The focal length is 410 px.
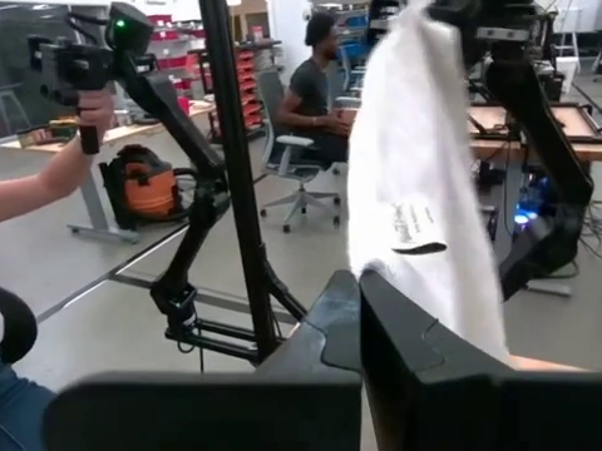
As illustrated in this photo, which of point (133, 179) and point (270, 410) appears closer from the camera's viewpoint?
point (270, 410)

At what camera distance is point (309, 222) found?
3195 millimetres

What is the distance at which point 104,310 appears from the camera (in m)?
2.399

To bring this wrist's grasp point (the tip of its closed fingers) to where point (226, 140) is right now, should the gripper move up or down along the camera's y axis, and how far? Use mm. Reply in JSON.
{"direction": "up", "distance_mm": 160}

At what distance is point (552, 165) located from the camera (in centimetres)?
50.8

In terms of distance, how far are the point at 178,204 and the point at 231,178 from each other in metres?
2.776

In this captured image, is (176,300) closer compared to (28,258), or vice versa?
(176,300)

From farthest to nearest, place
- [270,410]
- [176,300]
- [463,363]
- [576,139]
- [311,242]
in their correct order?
[311,242]
[576,139]
[176,300]
[463,363]
[270,410]

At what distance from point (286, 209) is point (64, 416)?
134.67 inches

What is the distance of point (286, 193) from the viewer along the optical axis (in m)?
3.738

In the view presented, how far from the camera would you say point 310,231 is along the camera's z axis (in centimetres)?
303.9

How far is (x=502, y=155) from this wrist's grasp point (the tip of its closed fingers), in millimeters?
2186

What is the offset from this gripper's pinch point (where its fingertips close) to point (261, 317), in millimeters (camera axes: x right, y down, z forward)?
(-95, 171, 726)

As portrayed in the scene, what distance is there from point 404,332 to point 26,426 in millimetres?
1022

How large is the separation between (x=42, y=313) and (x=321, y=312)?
2.810 metres

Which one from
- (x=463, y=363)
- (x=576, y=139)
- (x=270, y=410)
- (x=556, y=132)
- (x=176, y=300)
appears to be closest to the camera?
(x=270, y=410)

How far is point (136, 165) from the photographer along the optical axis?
10.463 ft

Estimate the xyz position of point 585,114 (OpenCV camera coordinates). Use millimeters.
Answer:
(1689, -659, 2308)

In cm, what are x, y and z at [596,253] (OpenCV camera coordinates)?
(186.0, 17.8, 244.9)

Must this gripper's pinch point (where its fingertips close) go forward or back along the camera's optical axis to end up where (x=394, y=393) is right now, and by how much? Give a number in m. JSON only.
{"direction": "back", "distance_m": 0.039}

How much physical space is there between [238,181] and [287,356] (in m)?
0.662

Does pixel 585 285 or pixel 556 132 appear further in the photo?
pixel 585 285

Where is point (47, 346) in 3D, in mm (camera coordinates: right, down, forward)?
(-1325, 633, 2154)

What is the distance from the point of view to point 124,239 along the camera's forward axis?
3162mm

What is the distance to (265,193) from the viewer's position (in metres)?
3.790

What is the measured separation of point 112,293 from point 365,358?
2.768m

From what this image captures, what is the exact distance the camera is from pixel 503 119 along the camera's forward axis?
7.001 feet
